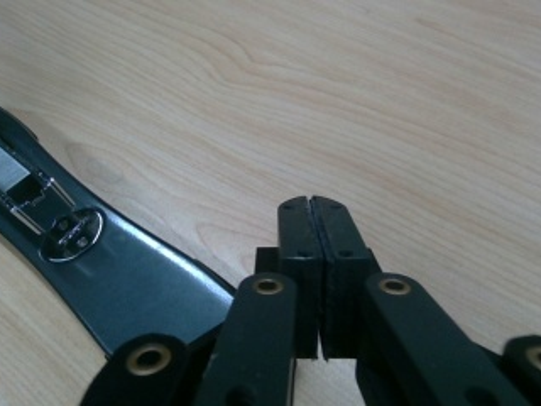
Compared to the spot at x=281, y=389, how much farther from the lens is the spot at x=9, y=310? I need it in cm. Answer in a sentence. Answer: The difference in camera distance, the spot at x=9, y=310 minus the spot at x=281, y=389, is 11.7cm.
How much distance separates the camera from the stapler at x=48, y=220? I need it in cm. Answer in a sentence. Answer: The camera depth at the stapler at x=48, y=220 is 15.3cm.
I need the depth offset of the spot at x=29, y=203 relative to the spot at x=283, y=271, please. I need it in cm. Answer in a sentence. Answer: Depth-wise, the spot at x=29, y=203 exceeds the spot at x=283, y=271 by 7.3cm.
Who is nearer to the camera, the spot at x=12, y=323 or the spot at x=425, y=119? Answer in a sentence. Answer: Of the two, the spot at x=12, y=323 and the spot at x=425, y=119, the one nearest the camera is the spot at x=12, y=323.
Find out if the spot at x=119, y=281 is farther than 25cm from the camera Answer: no
